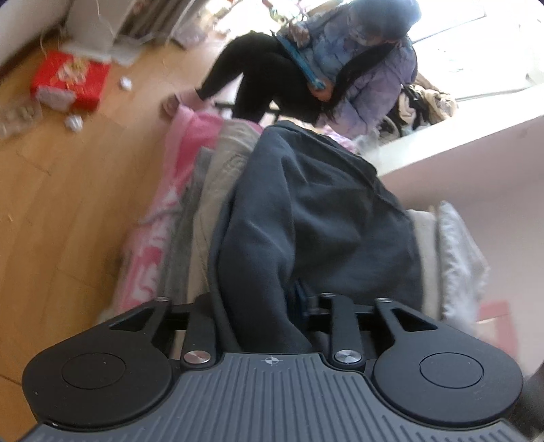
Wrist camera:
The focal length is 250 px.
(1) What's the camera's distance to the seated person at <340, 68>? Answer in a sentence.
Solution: The z-distance from the camera to the seated person at <340, 68> is 67.7 centimeters.
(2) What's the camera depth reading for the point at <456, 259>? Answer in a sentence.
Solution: Along the camera's viewing axis, the point at <456, 259> is 25.2 centimeters out.
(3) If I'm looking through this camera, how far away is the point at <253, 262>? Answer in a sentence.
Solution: The camera's distance to the point at <253, 262> comes out to 10.0 centimeters.
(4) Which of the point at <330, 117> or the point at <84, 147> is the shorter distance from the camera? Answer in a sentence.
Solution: Looking at the point at <330, 117> and the point at <84, 147>, what sits nearer the lens is the point at <84, 147>.
